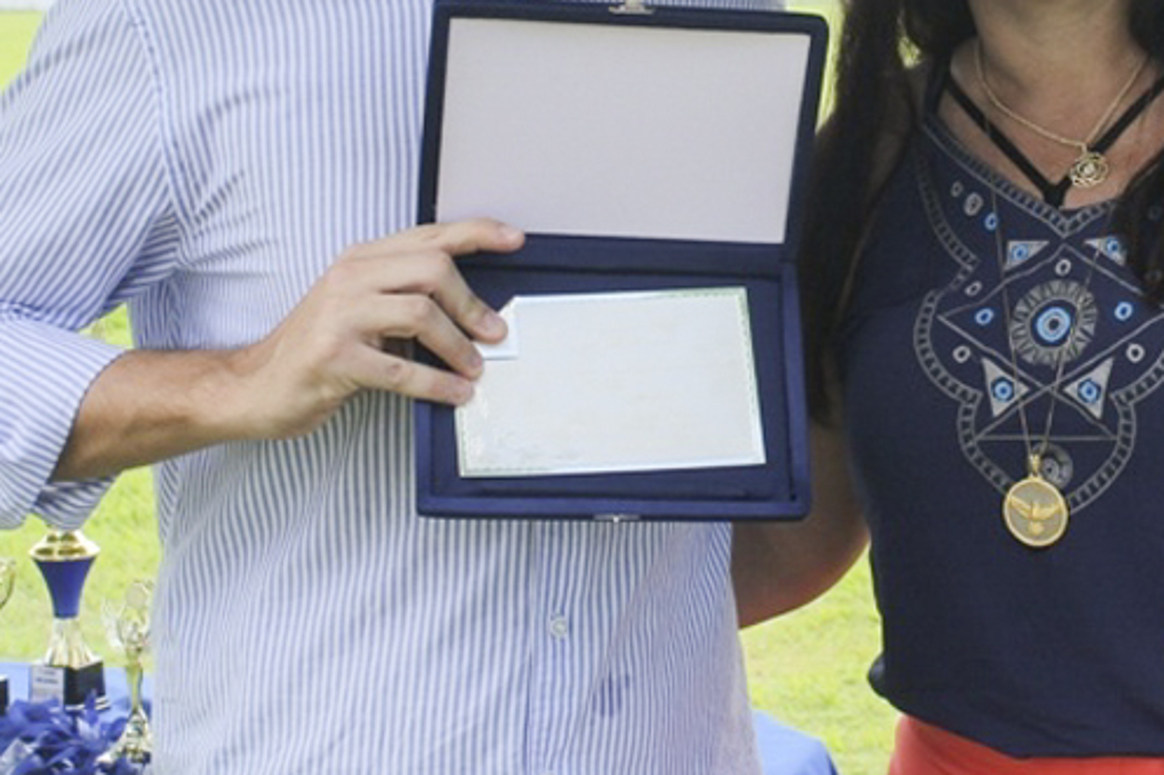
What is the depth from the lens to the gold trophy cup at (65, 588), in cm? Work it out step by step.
Edges: (67, 531), (67, 705)
True span parallel to the image plane ≈ 27.6 cm
Span in the image = 705 - 531 = 174 px
Focal length ≈ 2070 px
Distance from the camera = focal length × true span / span in the image = 2070 × 27.6 / 174 = 328.3 cm
